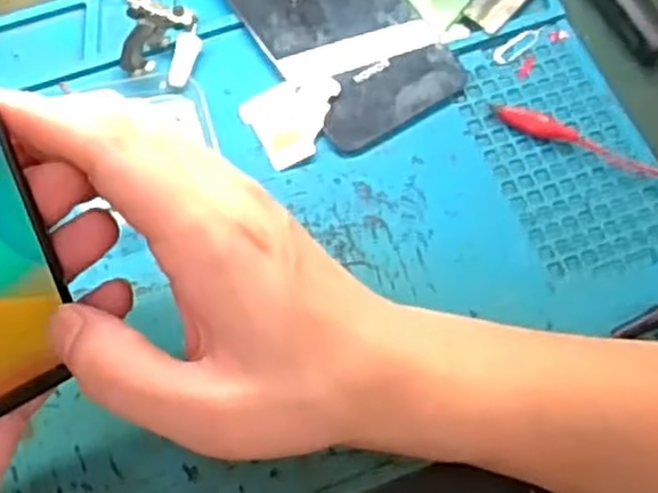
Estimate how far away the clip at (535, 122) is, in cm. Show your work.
Edge pixels: (492, 112), (580, 139)
Physical span: about 4.1 cm
Span in pixels = sqrt((580 - 492)^2 + (139 - 112)^2) = 92 px
Focal length: about 860 px
Distance = focal length * physical span / span in pixels = 860 * 4.1 / 92 = 38.3 cm
